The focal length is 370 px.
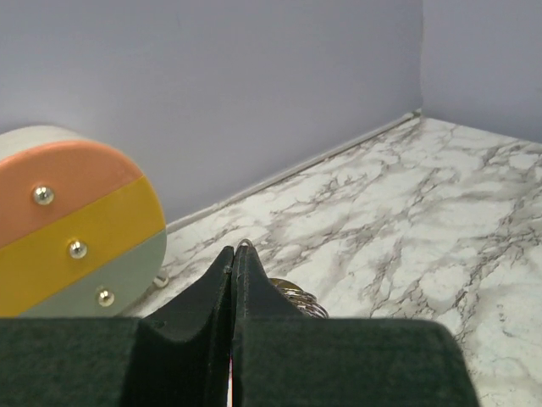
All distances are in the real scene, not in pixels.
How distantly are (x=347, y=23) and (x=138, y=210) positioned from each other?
54.3 cm

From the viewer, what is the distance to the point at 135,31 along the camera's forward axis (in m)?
0.536

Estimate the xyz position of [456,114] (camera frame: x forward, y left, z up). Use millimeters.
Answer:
(845, -419, 200)

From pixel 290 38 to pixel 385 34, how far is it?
0.236 metres

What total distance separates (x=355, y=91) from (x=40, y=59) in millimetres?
582

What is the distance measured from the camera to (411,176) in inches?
25.90

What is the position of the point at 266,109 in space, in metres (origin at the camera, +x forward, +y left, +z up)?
(0.699, 0.010, 0.177)

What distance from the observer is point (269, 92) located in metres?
0.689

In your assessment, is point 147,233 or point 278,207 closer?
point 147,233

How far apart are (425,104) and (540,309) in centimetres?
62.6

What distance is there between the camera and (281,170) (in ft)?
2.524

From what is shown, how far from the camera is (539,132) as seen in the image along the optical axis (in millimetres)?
709

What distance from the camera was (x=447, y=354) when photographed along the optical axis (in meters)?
0.032

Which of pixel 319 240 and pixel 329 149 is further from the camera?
pixel 329 149

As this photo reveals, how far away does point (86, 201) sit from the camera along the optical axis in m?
0.409

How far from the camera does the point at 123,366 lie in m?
0.030

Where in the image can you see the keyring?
(300, 297)

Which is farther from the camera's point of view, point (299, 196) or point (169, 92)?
point (299, 196)
